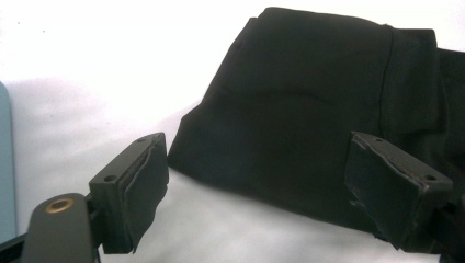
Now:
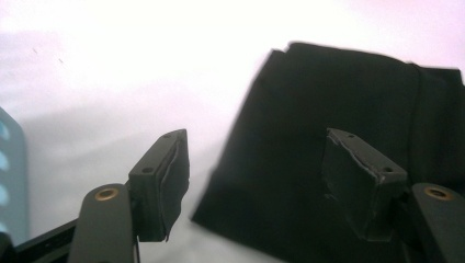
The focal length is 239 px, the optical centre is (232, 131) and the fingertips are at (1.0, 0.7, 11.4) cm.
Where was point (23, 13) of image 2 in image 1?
out of view
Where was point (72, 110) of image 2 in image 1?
[55, 75]
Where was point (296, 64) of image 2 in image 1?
[271, 27]
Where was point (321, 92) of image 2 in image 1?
[295, 53]
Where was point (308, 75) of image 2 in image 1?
[283, 37]
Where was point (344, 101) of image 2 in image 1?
[318, 60]
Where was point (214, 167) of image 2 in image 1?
[189, 116]
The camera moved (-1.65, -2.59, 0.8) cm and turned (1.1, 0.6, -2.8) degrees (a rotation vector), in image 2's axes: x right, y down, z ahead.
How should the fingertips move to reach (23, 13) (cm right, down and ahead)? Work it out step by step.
Match in image 1: out of view, so can't triangulate
Depth by eye ≈ 17.0 cm
Right of the camera ≈ -15.0 cm
Down from the camera ≈ -8.5 cm
From the fingertips = (right, down, depth) - fingertips = (-15.0, -8.5, 17.0) - (1.0, 0.7, 11.4) = (-16.0, -9.2, 5.6) cm
Between the fingers? no
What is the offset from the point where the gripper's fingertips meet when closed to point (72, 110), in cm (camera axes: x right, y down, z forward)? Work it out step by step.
Match in image 1: (55, 75)
Lens distortion: small
Corrected for the turn = (55, 75) rotated by (-1.1, -0.6, 2.8) degrees = (55, 71)
Shift in y = 71 - 110 = -39 px
Pixels from centre = 71 - 131 = -60 px
Depth = (focal length * move down - pixels from centre * move ahead) / shift = (239 * (-2.59) - (-60) * 0.8) / (-39) = (-619.01 - (-48)) / (-39) = -571.01 / (-39) = 14.6 cm
Right of the camera = (x - centre x) * depth / focal length = (72 - 232) * 14.6 / 239 = -9.8 cm
Down from the camera = (y - centre y) * depth / focal length = (110 - 131) * 14.6 / 239 = -1.3 cm
From the fingertips = (right, down, depth) - fingertips = (-9.8, -1.3, 14.6) - (1.0, 0.7, 11.4) = (-10.8, -2.0, 3.2) cm
Between the fingers? no
